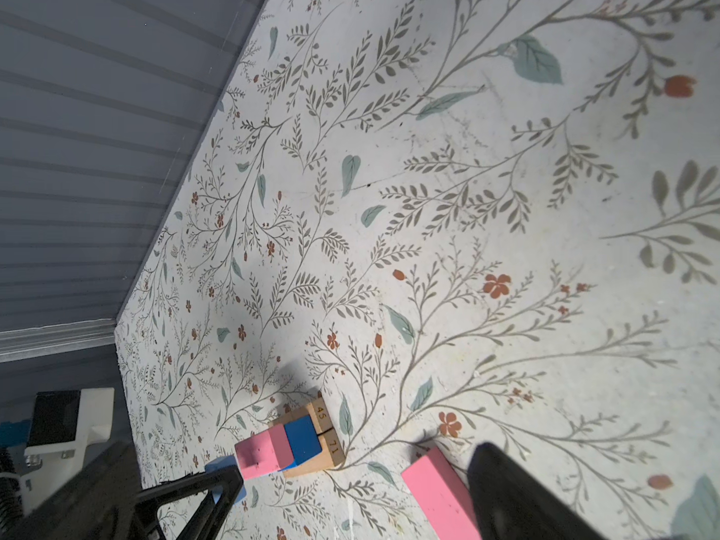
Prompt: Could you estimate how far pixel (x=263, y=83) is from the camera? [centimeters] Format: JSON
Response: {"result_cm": 33.8}

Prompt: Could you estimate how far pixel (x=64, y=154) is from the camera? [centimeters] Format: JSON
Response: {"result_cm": 37.7}

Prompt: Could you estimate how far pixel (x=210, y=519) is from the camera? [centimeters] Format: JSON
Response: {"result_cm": 22.5}

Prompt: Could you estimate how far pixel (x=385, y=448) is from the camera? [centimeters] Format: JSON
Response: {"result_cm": 26.6}

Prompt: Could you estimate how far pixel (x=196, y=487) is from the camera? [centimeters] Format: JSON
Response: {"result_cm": 21.8}

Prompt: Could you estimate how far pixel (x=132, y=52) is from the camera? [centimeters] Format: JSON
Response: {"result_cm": 33.0}

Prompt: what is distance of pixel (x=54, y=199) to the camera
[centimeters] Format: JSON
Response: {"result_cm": 42.0}

